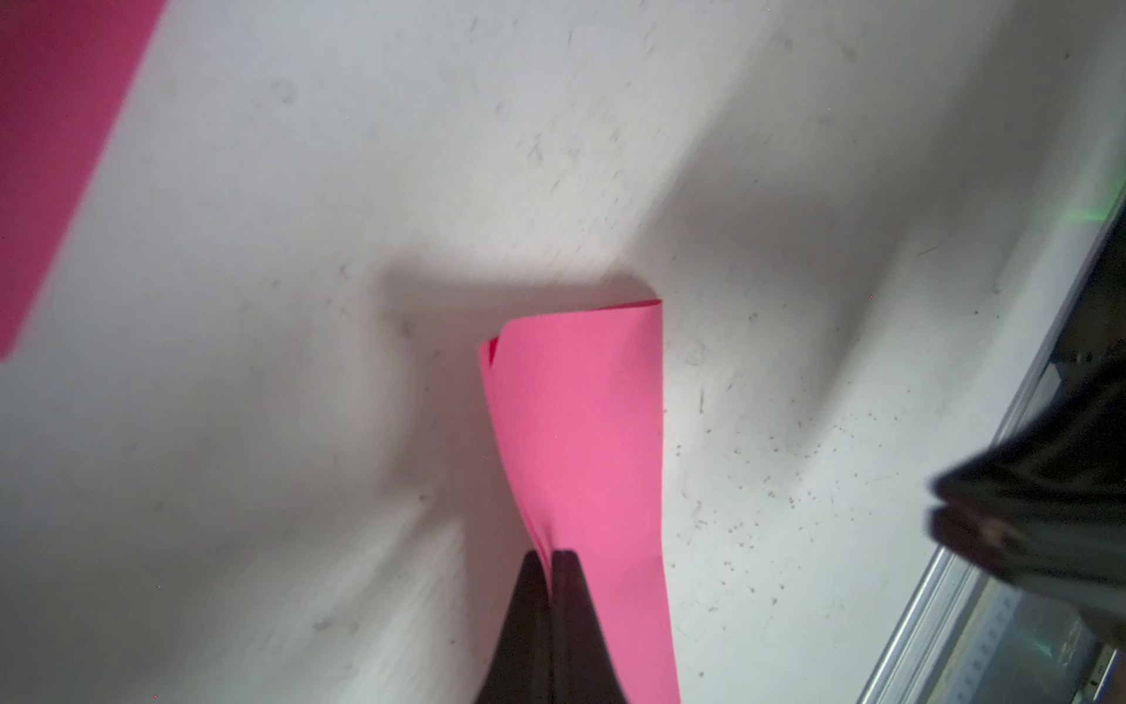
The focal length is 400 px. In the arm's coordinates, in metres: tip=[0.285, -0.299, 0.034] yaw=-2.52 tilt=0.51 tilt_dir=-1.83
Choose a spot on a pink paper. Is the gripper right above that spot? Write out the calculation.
Pink paper: pixel (88, 74)
Where the gripper would land: (528, 521)
Offset right in the picture ≈ -0.077 m
Offset up in the picture ≈ 0.096 m
Picture right, in the arm's axes = (cos(yaw), sin(yaw)) = (cos(-2.52), sin(-2.52)) = (-0.813, -0.582)
Picture up, in the arm's axes = (-sin(yaw), cos(yaw)) = (0.582, -0.813)
Move = offset right * picture right + offset up * picture up = -0.077 * (-0.813, -0.582) + 0.096 * (0.582, -0.813) = (0.118, -0.033) m
Target = tip + move = (0.285, -0.299) + (0.118, -0.033) = (0.403, -0.332) m
Length of the move = sqrt(0.118^2 + (-0.033)^2) = 0.123 m
Lined up (within 0.02 m)? 0.123 >= 0.02, so no
